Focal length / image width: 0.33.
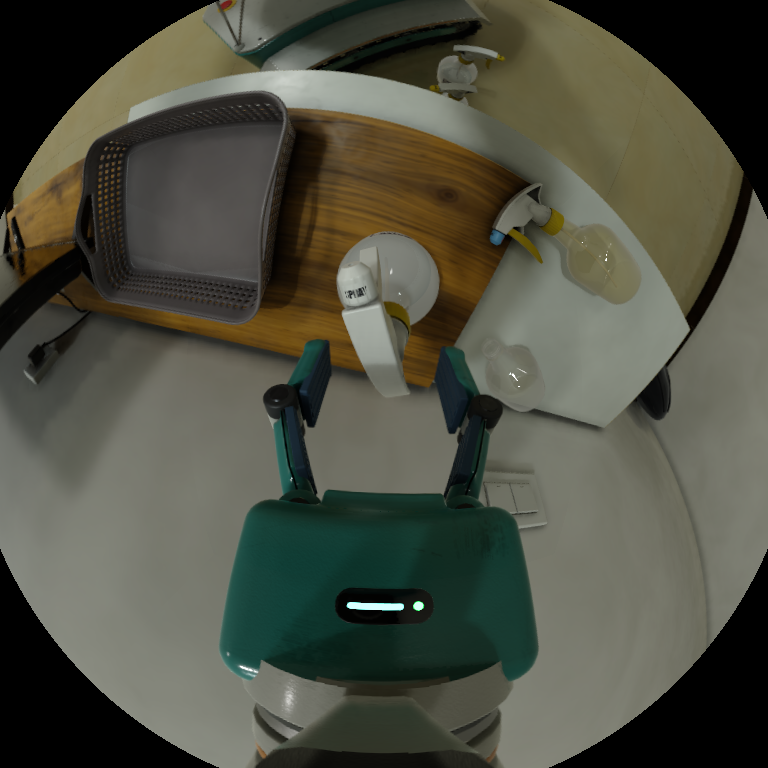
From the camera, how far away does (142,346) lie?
0.985 ft

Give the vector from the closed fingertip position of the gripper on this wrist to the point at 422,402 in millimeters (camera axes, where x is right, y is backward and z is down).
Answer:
(64, -282, 38)

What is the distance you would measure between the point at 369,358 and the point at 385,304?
0.206ft

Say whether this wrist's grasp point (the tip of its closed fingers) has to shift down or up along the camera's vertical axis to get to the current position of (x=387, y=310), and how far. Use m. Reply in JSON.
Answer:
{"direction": "up", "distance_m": 0.041}

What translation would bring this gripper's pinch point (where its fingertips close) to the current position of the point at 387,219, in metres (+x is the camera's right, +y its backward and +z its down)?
(0.004, -0.106, -0.179)

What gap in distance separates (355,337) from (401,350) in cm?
4.3

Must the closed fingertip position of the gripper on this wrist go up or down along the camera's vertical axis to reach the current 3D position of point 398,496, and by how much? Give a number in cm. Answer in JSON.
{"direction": "down", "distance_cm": 3.6}

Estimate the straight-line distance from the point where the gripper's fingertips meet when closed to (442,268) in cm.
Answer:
21.2

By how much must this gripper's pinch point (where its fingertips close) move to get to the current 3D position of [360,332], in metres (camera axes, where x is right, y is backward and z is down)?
(-0.010, 0.029, -0.015)

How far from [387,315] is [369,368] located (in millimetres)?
28

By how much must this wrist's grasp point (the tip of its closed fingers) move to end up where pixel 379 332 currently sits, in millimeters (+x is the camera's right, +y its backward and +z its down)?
(-2, 29, -15)

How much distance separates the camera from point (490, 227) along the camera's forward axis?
240 mm

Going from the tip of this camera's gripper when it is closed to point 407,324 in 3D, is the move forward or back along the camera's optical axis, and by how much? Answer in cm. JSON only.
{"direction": "forward", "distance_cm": 2.7}

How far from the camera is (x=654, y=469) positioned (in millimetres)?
551

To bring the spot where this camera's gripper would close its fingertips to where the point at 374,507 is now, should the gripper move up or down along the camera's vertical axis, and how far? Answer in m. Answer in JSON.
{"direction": "down", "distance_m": 0.037}

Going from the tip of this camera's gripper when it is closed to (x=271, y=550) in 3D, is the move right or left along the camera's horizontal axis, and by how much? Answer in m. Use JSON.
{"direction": "left", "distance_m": 0.024}

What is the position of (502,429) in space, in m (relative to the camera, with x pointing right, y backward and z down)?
(0.223, -0.432, 0.085)

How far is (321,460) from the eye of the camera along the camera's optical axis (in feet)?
0.962

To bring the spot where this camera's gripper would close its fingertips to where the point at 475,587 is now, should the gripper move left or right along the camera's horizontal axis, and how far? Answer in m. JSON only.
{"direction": "right", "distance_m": 0.019}

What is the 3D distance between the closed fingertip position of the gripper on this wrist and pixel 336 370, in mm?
285
